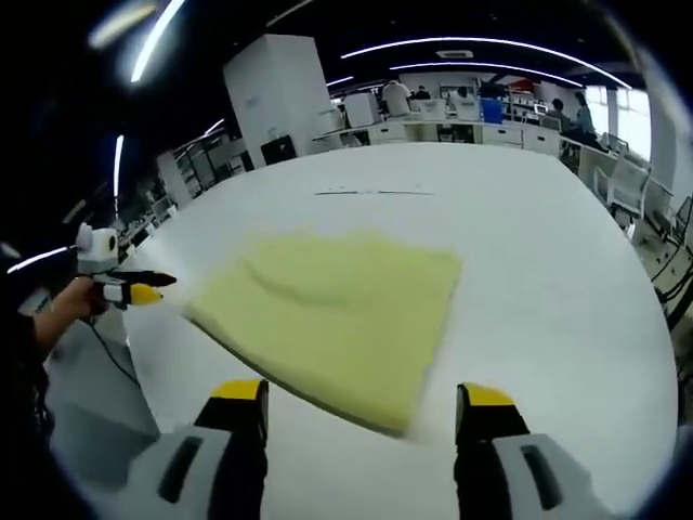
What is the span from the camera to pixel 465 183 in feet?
1.43

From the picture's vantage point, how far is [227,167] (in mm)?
4663

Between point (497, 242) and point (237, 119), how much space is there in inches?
141.67

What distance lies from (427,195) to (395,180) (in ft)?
0.43

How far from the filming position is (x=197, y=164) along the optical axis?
425.8cm

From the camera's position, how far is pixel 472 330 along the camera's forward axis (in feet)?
0.62

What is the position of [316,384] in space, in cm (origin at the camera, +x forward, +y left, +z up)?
(18.4, 3.6, -9.3)

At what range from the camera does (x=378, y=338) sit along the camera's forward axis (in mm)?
208

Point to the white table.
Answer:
[563,260]

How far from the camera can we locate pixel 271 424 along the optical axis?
0.16m

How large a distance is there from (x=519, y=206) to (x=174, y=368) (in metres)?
0.62

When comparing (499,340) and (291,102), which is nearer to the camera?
(499,340)

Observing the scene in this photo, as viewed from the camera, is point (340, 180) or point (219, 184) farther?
point (219, 184)

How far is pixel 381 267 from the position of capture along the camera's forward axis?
0.28 metres

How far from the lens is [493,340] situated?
17.4cm

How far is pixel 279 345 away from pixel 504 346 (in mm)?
220

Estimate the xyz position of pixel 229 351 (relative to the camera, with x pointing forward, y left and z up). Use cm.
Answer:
(23.0, 15.2, -8.6)
